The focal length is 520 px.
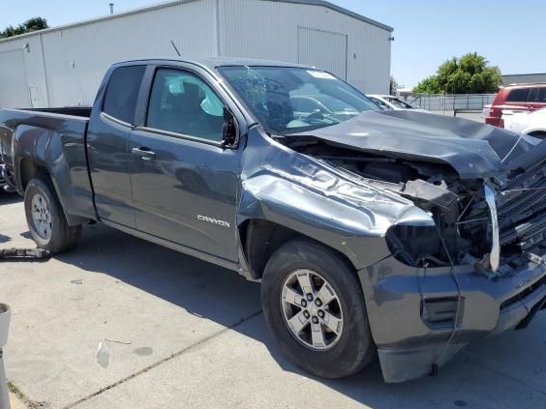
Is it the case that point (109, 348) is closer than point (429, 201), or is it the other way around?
point (429, 201)

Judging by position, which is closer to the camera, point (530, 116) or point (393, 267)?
point (393, 267)

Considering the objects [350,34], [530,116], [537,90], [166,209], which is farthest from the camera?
[350,34]

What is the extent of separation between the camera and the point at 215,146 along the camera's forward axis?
12.2ft

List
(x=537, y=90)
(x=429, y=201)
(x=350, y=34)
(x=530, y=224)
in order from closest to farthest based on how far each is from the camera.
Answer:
(x=429, y=201) < (x=530, y=224) < (x=537, y=90) < (x=350, y=34)

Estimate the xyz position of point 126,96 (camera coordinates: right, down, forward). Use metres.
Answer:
(-1.29, -0.95, 4.64)

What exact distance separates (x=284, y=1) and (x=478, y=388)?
776 inches

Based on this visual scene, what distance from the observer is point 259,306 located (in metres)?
4.39

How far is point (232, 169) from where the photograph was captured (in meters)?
3.56

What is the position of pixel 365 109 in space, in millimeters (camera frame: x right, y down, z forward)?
(797, -818, 4494)

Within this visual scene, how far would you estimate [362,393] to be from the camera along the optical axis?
10.2 feet

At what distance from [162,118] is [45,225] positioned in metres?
2.33

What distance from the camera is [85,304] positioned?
446 centimetres

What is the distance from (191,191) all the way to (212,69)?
951mm

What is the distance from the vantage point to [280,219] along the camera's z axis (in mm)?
3162

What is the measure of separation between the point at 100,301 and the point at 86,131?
5.06 feet

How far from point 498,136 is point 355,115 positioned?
114 cm

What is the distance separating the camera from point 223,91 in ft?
12.4

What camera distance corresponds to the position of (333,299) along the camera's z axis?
10.0 feet

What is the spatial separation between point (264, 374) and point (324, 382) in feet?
1.27

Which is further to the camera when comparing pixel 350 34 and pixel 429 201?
pixel 350 34

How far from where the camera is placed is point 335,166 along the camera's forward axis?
319 centimetres

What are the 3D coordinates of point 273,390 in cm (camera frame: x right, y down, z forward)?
(0, 112, 316)
